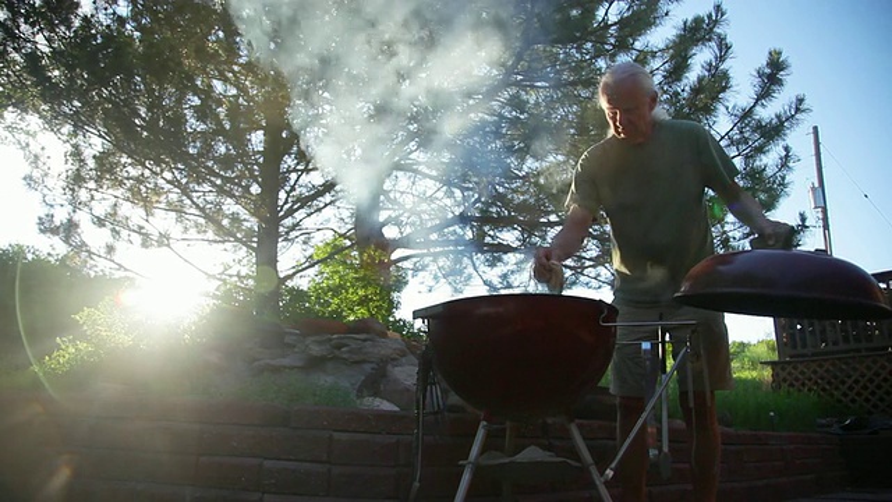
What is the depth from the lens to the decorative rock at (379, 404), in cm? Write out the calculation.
Opposite edges: (358, 404), (399, 407)
True size across the view ≈ 22.2 cm
Apparent size = √((399 - 358)² + (407 - 404)²) = 41 px
Focal length ≈ 750 px
Distance from the camera = focal length × true size / apparent size = 750 × 22.2 / 41 = 406.1 cm
